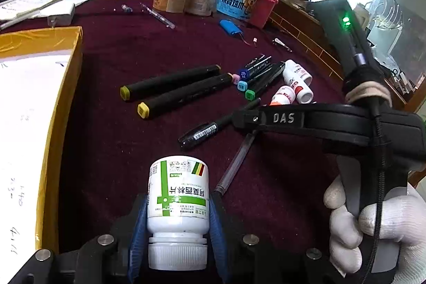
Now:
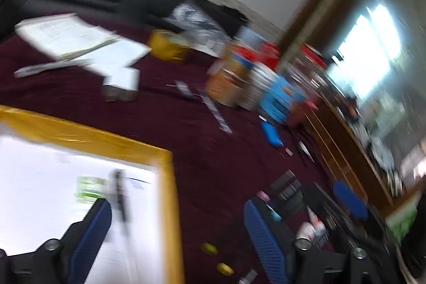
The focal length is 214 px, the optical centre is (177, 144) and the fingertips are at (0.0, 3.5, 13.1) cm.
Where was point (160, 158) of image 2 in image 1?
[76, 37]
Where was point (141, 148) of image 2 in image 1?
[60, 33]
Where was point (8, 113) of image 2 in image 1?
out of view
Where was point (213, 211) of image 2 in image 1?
[143, 74]
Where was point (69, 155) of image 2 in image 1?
[10, 62]
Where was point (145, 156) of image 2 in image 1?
[65, 41]
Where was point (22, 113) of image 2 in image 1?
out of view
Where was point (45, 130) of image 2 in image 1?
out of view
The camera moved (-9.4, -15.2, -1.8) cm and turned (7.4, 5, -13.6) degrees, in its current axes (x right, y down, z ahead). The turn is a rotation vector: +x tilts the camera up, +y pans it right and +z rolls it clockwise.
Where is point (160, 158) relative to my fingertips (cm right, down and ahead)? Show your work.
Match in image 1: (76, 37)
Lens distortion: too large to triangulate
Estimated depth ≈ 24.8 cm
Right of the camera = (x - centre x) * depth / focal length = (160 - 177) * 24.8 / 214 = -2.0 cm
Down from the camera = (y - centre y) * depth / focal length = (158 - 144) * 24.8 / 214 = 1.6 cm
From the fingertips = (right, down, depth) - fingertips = (-2.0, 1.6, 24.8) - (0.0, 3.5, 13.1) = (-2.0, -1.9, 11.7) cm
If I closed now, would that point be between the fingertips? no
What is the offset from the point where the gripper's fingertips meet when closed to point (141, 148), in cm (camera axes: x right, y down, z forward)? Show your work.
Match in image 1: (60, 33)
Lens distortion: too large to triangulate
Estimated depth ≈ 24.3 cm
Right of the camera = (x - centre x) * depth / focal length = (141 - 177) * 24.3 / 214 = -4.1 cm
Down from the camera = (y - centre y) * depth / focal length = (148 - 144) * 24.3 / 214 = 0.5 cm
From the fingertips = (right, down, depth) - fingertips = (-4.1, 0.5, 24.3) - (0.0, 3.5, 13.1) = (-4.1, -3.0, 11.2) cm
If I closed now, would that point be between the fingertips? no
